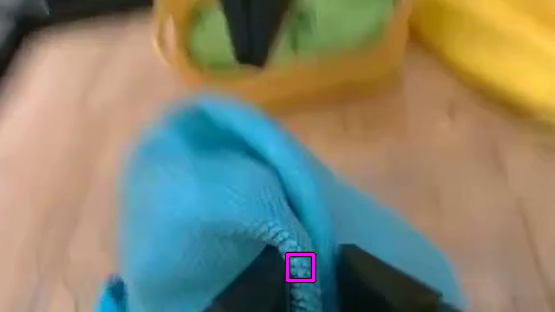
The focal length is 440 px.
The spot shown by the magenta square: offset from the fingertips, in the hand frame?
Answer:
Left by 0.2 inches, then up by 0.4 inches, then back by 0.6 inches.
